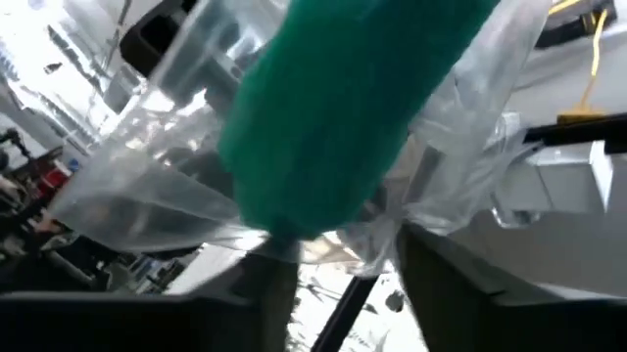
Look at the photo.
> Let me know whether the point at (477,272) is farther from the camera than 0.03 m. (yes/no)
yes
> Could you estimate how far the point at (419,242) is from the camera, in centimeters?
Roughly 8.5 cm.
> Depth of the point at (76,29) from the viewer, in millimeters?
Close to 3779 mm.
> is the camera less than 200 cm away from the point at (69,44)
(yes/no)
no
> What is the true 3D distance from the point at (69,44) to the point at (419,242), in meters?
Straight line: 5.023 m.
